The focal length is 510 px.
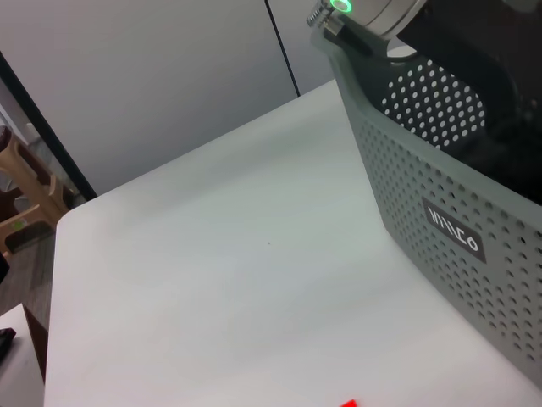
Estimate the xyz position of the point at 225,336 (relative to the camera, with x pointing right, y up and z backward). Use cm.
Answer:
(-4.3, -11.1, -44.2)

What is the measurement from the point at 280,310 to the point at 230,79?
1.593ft

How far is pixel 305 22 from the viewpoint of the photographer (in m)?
0.804

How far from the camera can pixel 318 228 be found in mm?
511

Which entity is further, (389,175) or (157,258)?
(157,258)

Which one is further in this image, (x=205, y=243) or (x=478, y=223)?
(x=205, y=243)

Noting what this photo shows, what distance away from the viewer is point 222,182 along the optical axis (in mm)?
656

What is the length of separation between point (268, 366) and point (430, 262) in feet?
0.482

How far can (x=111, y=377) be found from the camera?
453mm

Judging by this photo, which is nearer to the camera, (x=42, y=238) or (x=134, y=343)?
(x=134, y=343)

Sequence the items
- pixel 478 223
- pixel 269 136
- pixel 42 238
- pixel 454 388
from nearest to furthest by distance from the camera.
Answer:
pixel 478 223, pixel 454 388, pixel 269 136, pixel 42 238

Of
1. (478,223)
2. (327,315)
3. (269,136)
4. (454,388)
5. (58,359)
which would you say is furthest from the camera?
(269,136)

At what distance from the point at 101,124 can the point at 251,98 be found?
0.241m

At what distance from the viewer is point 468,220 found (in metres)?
0.278

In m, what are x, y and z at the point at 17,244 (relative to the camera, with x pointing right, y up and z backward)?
(-1.244, -0.182, -2.491)

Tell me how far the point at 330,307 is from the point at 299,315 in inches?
1.08

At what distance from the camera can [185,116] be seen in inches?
32.86

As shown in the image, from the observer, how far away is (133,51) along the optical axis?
2.515 feet

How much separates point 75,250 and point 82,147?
0.234m

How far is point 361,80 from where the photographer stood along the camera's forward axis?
42.3 centimetres

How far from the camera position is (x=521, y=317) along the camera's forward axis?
11.10 inches

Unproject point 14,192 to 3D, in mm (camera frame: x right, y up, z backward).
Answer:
(-1272, 72, -2523)

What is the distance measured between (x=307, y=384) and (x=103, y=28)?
0.596 metres
